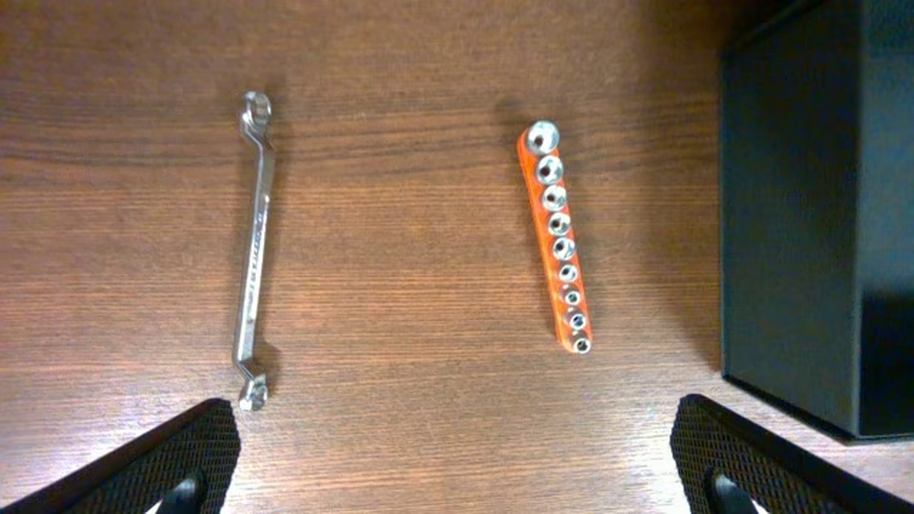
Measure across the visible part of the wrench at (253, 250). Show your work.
True size ≈ 16.2 cm
Opposite edges: (249, 410), (258, 92)
Size in pixels = sqrt((258 - 249)^2 + (410 - 92)^2) = 318 px
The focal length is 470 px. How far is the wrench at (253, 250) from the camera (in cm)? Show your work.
Depth = focal length * true size / size in pixels = 470 * 16.2 / 318 = 23.9 cm
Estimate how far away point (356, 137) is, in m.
0.245
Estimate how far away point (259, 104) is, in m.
0.234
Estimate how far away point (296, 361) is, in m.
0.252
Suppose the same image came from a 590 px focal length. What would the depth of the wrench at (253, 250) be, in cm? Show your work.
Depth = focal length * true size / size in pixels = 590 * 16.2 / 318 = 30.1 cm
